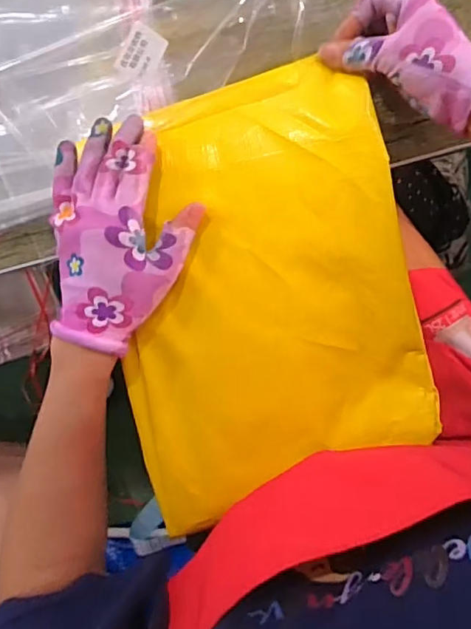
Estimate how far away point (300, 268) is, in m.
0.385
